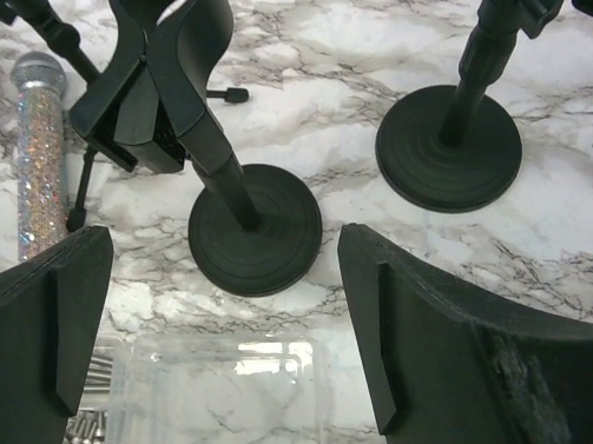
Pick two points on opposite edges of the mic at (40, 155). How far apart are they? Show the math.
Real size ≈ 3.9 cm
Endpoints: (18, 157), (62, 154)
Apparent size = √((62 − 18)² + (157 − 154)²) = 44 px
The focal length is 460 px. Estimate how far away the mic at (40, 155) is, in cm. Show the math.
Depth = focal length × real size ÷ apparent size = 460 × 3.9 ÷ 44 = 40.8 cm
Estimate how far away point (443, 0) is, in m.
0.435
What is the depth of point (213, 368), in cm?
34.7
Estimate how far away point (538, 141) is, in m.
0.365
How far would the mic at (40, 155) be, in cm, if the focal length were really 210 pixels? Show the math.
Depth = focal length × real size ÷ apparent size = 210 × 3.9 ÷ 44 = 18.6 cm
